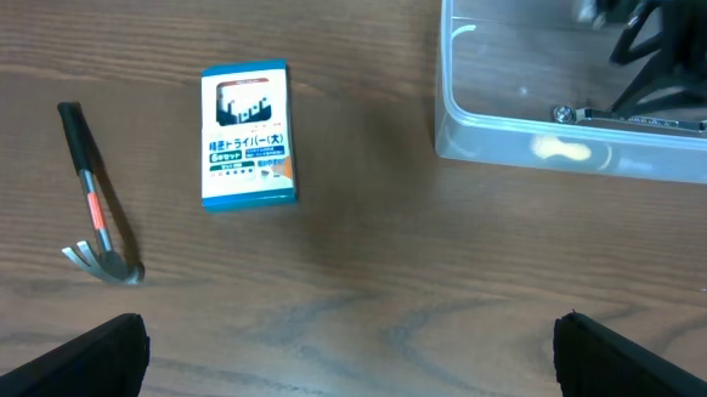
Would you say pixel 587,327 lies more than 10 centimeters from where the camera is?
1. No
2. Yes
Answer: 1. No
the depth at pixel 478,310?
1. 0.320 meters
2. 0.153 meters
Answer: 1. 0.320 meters
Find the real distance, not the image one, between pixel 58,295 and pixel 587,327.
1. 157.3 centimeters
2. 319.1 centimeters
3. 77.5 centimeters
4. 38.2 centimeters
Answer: 4. 38.2 centimeters
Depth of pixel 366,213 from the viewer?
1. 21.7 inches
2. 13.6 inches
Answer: 2. 13.6 inches
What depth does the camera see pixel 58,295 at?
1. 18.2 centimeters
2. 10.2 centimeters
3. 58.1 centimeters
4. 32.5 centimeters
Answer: 4. 32.5 centimeters
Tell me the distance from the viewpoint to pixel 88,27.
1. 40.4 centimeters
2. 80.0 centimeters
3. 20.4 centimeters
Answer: 1. 40.4 centimeters
